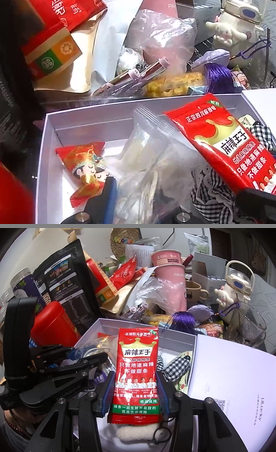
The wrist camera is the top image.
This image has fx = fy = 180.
The scene depth at the spot at pixel (117,84) is 18.3 cm.
In the comparison between the spot at pixel (9,6) and the spot at pixel (130,118), the closer to the camera is the spot at pixel (9,6).
The depth of the spot at pixel (2,208) is 8.0 cm.
Along the camera's viewing axis, the spot at pixel (101,139) is 19.6 cm out.
The spot at pixel (158,84) sits 21.1 cm from the camera.
Measured from the camera, the spot at pixel (36,120) is 18.3 cm away.
